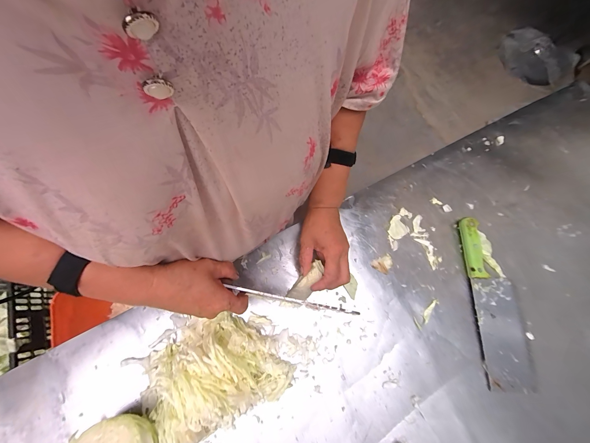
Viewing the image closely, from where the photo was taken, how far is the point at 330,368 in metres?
0.41

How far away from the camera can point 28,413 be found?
14.67 inches

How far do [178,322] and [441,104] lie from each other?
1.89 metres

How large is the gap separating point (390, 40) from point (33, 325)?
1406mm

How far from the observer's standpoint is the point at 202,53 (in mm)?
134

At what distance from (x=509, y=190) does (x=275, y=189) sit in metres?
0.56

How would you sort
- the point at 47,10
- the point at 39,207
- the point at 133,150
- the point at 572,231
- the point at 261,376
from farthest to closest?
the point at 572,231 > the point at 261,376 > the point at 39,207 > the point at 133,150 > the point at 47,10

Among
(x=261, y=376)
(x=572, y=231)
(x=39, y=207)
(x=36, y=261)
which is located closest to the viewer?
(x=39, y=207)

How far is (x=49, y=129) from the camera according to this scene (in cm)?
13.4

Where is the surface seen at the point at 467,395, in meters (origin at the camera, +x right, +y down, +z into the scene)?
(0.277, 0.280, 0.408)

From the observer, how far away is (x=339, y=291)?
446 mm

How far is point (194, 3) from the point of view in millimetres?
119

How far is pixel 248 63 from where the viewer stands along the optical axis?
151 mm

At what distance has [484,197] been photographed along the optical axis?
522mm

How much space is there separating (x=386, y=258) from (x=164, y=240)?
374 mm

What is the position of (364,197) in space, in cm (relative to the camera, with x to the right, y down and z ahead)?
(13.9, -4.8, 51.1)

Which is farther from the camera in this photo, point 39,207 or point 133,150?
point 39,207

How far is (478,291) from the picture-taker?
453 mm

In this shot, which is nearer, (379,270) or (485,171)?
(379,270)

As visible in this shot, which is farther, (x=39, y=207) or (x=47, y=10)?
(x=39, y=207)

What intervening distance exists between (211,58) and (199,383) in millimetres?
381

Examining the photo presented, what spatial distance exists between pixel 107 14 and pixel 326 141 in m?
0.19

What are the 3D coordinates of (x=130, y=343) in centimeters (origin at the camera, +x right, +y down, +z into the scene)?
(-26.6, 19.6, 41.0)
